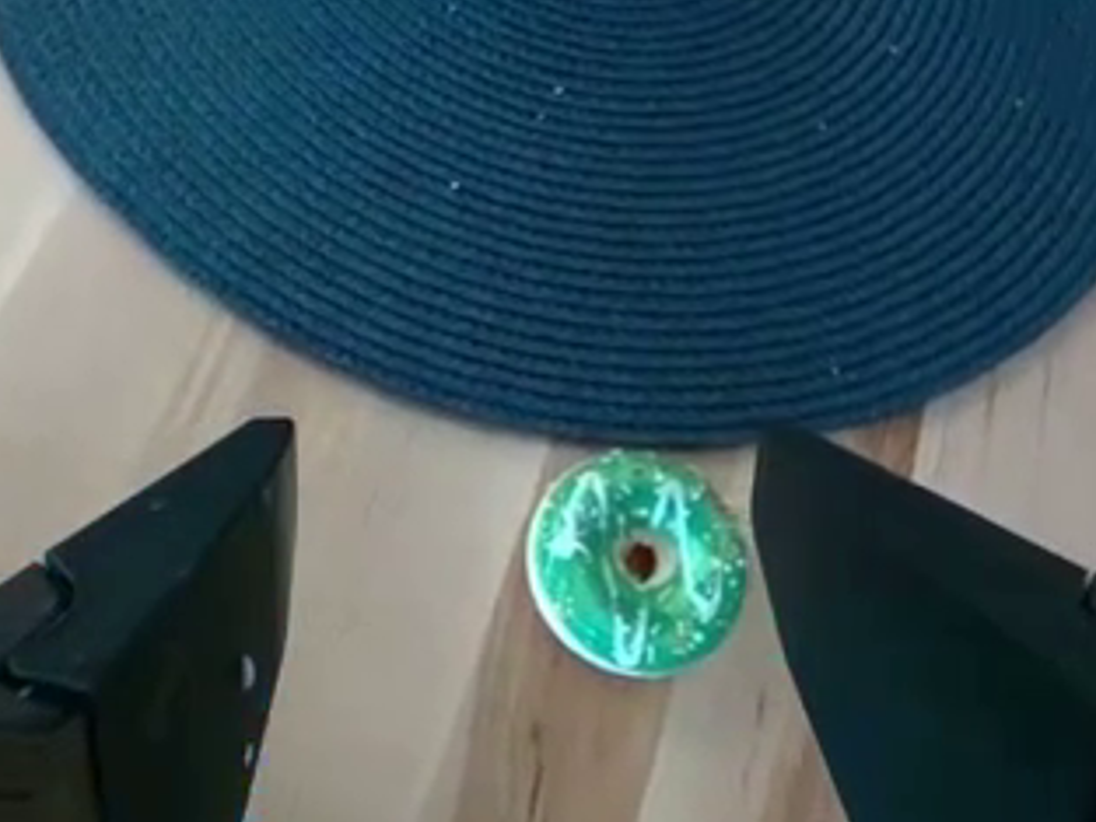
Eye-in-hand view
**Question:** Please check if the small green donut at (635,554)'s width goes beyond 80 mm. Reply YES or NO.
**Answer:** NO.

